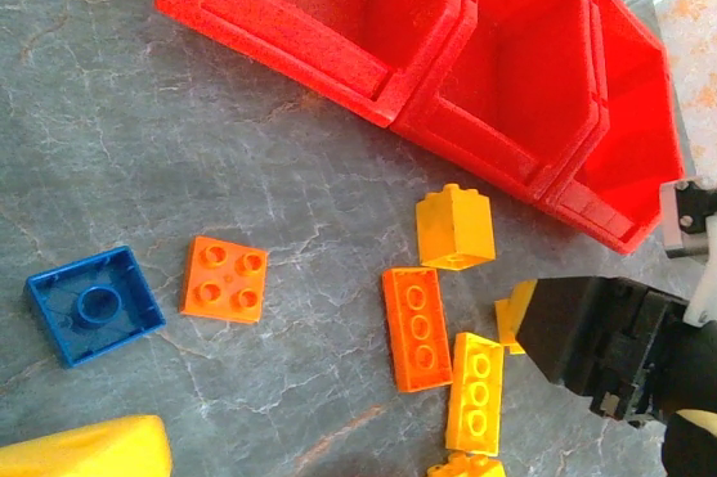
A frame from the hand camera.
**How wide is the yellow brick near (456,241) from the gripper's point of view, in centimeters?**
4.3

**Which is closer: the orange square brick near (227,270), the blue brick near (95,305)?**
blue brick

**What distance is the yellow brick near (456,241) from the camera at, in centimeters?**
27.6

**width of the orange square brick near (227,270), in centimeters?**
3.2

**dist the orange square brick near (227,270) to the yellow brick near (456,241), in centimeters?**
12.2

